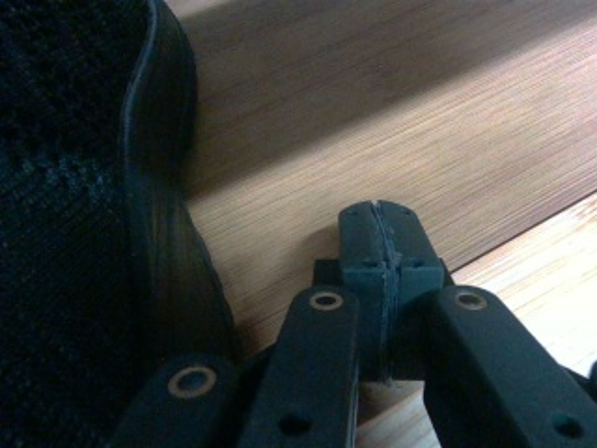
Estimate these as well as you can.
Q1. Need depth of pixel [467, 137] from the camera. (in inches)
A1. 5.0 in

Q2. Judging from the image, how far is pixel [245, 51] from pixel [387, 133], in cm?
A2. 7.1 cm

